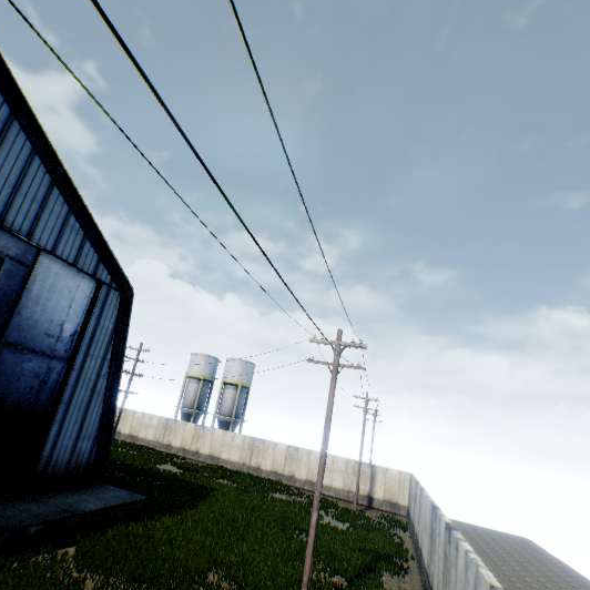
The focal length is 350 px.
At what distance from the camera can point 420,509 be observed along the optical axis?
67.2 feet

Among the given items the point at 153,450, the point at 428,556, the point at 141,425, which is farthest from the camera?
the point at 141,425

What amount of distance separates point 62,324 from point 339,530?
20.1 m

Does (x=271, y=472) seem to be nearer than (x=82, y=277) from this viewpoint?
No

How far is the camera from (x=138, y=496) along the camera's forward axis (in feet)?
59.6

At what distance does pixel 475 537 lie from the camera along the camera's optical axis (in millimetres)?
29627

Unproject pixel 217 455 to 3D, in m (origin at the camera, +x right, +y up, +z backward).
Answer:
(-8.50, -17.55, -37.34)

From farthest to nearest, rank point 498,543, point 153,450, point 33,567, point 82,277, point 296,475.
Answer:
1. point 153,450
2. point 296,475
3. point 498,543
4. point 82,277
5. point 33,567

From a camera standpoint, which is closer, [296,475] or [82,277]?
[82,277]

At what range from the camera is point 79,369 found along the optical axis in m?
17.6

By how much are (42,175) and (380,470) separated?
113 ft

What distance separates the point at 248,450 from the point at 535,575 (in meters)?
24.5

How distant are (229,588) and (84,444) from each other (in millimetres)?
11561

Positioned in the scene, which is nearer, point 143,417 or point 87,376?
point 87,376

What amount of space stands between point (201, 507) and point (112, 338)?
11.1m

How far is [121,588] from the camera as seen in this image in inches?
404

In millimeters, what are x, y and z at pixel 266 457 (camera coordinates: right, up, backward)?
(-3079, -17045, -36133)

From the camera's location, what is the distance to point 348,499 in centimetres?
3305

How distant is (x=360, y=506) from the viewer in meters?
32.4

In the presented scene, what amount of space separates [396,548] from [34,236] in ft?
82.2

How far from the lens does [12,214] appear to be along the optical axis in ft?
46.4

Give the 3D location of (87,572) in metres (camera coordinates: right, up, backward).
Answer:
(-6.62, -8.84, -10.44)

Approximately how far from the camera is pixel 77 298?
17.3 m
